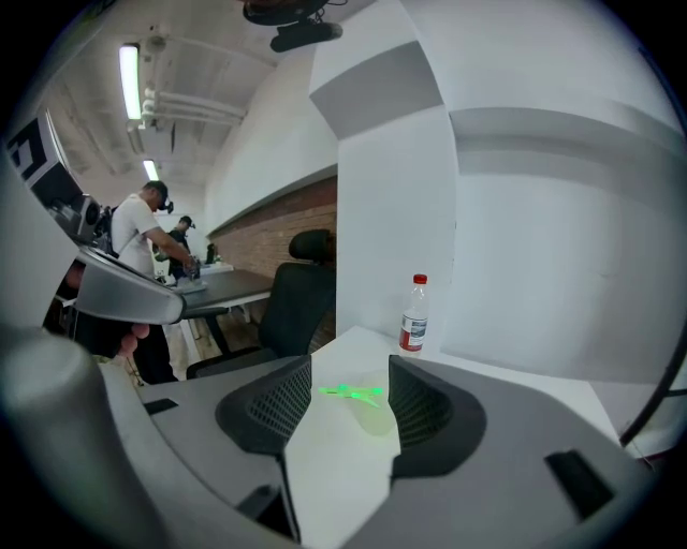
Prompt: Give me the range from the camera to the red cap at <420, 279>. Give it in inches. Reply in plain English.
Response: The red cap at <420, 279> lies at roughly 13 inches from the camera.

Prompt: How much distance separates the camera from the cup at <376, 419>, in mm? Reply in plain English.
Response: Measured from the camera, the cup at <376, 419> is 223 millimetres away.

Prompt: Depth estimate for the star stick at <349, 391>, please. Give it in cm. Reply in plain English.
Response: Along the camera's viewing axis, the star stick at <349, 391> is 29 centimetres out.

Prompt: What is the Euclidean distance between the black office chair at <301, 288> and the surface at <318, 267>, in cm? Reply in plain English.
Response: distance from the black office chair at <301, 288> to the surface at <318, 267> is roughly 14 centimetres

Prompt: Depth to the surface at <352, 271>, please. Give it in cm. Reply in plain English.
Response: The surface at <352, 271> has a depth from the camera of 55 centimetres.

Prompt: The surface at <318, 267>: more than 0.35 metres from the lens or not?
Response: yes

